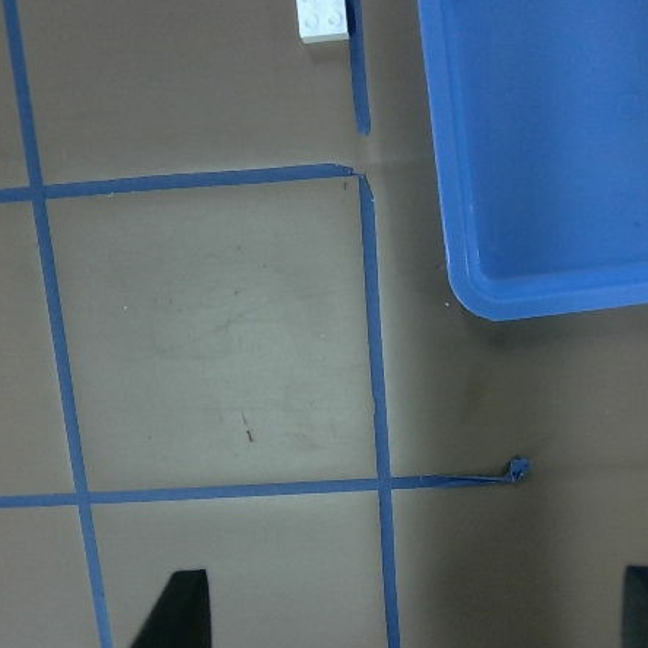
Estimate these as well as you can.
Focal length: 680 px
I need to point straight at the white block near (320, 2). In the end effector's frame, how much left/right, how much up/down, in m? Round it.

It's 0.04 meters left and 0.24 meters up in the gripper's frame.

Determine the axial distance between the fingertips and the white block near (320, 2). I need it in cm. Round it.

The white block near (320, 2): 31 centimeters.

